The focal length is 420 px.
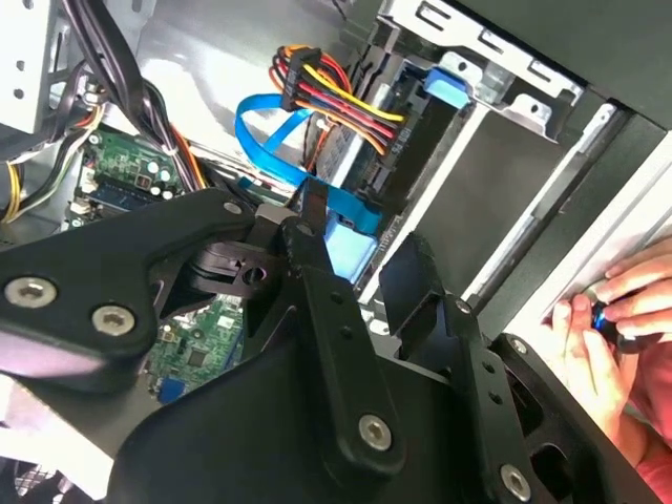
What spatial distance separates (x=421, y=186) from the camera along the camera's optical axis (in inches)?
7.41

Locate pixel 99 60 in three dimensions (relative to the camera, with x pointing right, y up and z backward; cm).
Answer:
(-11.2, 9.0, -19.5)

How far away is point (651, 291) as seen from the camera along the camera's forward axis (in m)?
0.37

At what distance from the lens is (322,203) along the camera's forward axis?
140 millimetres

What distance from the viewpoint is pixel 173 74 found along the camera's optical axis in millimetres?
297

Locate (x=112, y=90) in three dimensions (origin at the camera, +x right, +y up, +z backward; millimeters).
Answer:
(-115, 82, -214)

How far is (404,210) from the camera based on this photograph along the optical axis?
7.63 inches

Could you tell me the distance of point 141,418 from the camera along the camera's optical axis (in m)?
0.07

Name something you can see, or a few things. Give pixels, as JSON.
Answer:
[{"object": "blue ribbon cable", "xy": [244, 131]}]

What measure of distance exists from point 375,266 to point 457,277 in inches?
2.75

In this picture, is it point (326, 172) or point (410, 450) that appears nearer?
point (410, 450)

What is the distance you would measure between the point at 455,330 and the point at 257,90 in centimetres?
25.7

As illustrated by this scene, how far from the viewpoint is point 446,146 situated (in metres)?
0.18

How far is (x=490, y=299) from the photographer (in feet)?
0.64

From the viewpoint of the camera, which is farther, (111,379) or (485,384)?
(485,384)

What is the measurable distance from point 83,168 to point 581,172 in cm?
32.1

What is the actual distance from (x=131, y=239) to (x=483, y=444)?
7.8 centimetres

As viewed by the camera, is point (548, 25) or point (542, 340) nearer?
point (548, 25)
